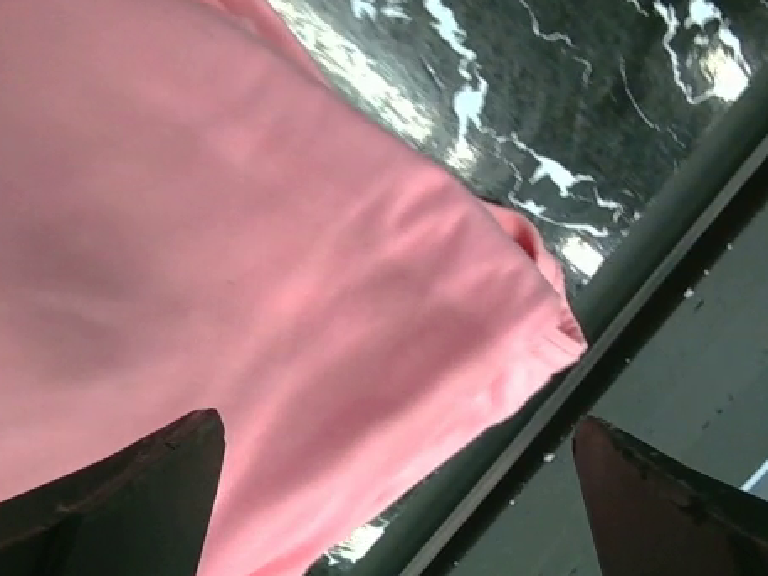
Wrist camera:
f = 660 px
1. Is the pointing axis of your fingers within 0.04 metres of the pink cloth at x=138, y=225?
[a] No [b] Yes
[a]
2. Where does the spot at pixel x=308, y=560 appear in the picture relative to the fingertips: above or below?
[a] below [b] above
[a]
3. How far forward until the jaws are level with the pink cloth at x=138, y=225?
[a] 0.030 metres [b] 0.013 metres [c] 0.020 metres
[a]
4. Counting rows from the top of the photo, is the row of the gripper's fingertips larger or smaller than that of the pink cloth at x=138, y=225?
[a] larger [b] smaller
[a]
